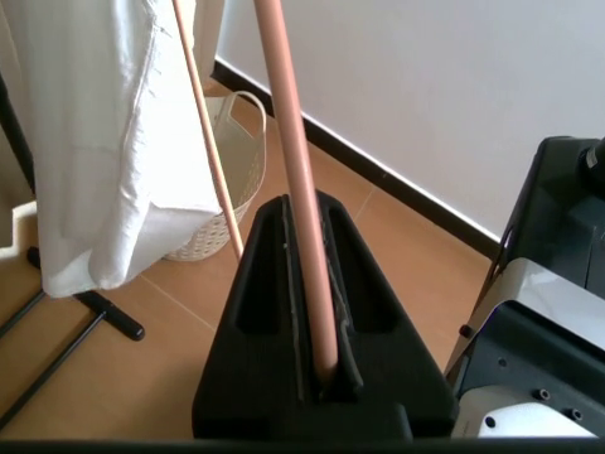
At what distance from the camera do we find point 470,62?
1.100m

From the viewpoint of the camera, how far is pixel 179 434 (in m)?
0.974

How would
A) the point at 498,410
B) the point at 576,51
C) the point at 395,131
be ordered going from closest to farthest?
the point at 498,410 → the point at 576,51 → the point at 395,131

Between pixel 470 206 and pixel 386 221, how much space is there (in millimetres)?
280

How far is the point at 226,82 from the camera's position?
5.145 ft

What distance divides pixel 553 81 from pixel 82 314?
133.5cm

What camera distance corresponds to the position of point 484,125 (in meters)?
1.196

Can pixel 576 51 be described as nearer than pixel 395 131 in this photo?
Yes

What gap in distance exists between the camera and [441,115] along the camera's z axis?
4.063ft

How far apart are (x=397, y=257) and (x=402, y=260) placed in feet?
0.063

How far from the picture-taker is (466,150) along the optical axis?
1280mm

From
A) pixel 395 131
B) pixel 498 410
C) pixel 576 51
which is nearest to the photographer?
pixel 498 410

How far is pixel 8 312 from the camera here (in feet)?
3.233

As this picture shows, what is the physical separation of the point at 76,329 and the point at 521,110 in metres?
1.306

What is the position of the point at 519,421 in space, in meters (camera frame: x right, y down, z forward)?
(0.161, 0.145, 0.315)

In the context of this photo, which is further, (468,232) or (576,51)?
(468,232)

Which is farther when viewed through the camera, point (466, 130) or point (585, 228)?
point (466, 130)

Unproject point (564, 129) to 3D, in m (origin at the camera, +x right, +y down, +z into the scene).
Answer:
(0.675, -0.253, 1.106)

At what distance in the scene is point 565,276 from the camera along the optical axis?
1.250 ft

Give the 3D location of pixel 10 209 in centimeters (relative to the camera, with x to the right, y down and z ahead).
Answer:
(-75.8, -4.4, 99.5)

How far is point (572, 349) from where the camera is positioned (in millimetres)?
348

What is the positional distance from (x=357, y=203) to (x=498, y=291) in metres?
1.143

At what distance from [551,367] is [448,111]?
3.299 feet
